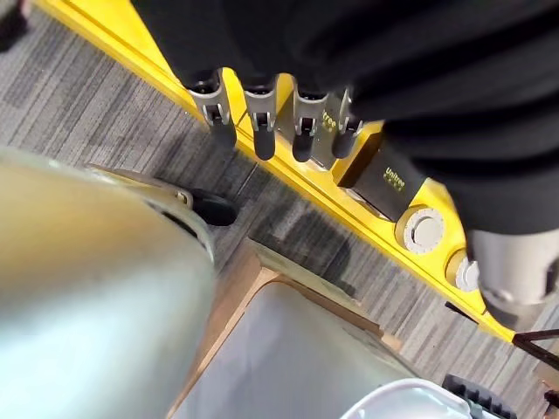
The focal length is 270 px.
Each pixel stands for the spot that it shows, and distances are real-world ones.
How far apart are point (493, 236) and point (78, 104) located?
2.512 feet

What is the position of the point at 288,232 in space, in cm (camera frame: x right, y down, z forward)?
(1.0, 1.9, 76.0)

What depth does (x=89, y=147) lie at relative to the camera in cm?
61.5

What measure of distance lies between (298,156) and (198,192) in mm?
528

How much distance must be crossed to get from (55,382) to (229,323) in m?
0.359

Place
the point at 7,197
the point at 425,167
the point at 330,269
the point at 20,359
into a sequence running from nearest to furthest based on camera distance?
the point at 425,167 → the point at 20,359 → the point at 7,197 → the point at 330,269

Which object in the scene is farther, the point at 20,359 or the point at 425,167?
the point at 20,359

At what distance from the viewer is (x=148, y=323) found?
0.398 feet

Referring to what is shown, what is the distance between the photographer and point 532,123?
43mm

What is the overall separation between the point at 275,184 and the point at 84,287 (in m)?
0.637

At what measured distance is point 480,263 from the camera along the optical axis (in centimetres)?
7.0

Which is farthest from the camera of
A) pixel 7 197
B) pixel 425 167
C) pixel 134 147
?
pixel 134 147

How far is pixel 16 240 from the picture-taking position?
0.097 metres

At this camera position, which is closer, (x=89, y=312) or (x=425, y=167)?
(x=425, y=167)

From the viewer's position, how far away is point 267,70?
0.073 meters

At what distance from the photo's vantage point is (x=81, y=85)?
1.906 ft

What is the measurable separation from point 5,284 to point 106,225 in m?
0.046

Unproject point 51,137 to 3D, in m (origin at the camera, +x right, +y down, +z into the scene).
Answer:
(-0.507, -0.193, 0.593)

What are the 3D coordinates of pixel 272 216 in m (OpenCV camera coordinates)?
(-0.036, -0.027, 0.741)

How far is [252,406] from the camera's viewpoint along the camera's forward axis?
11.28 inches

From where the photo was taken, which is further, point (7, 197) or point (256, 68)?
point (7, 197)

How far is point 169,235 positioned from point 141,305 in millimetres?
49

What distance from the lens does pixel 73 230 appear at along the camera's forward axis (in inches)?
4.51
